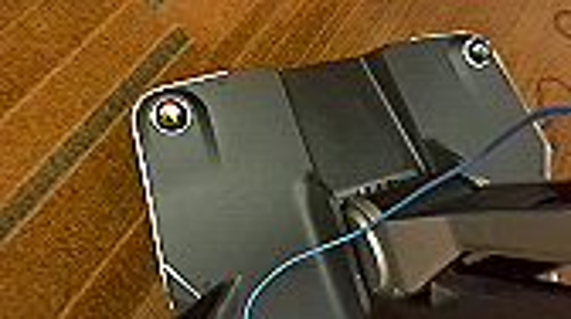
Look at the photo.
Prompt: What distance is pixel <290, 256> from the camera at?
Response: Pixel <290, 256> sits about 0.401 m away.

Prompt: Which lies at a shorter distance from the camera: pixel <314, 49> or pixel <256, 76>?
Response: I'd say pixel <256, 76>.

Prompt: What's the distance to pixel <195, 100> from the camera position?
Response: I'd estimate 0.451 m.

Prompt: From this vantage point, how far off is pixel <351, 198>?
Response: That's 0.392 m.

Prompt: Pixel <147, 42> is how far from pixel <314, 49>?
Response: Estimated: 0.414 m.

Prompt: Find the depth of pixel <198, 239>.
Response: Pixel <198, 239> sits about 0.395 m away.

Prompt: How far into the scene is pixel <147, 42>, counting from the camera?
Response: Close to 0.740 m.

